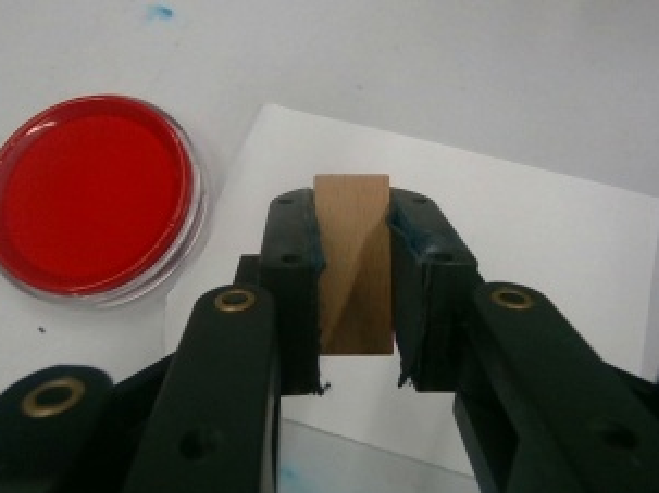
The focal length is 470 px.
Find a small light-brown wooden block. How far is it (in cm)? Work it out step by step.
Location: (353, 263)
Edges: (352, 174), (354, 352)
Size in the image = √((354 − 352)² + (352 − 174)²) = 178 px
True size ≈ 3.9 cm
Distance from the camera = focal length × true size / size in the image = 470 × 3.9 / 178 = 10.3 cm
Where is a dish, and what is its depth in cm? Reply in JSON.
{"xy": [90, 194], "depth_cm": 16.6}
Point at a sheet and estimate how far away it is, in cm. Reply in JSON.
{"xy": [536, 250], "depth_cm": 16.4}
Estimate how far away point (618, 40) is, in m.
0.185
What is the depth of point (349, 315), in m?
0.103
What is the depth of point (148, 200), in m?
0.164
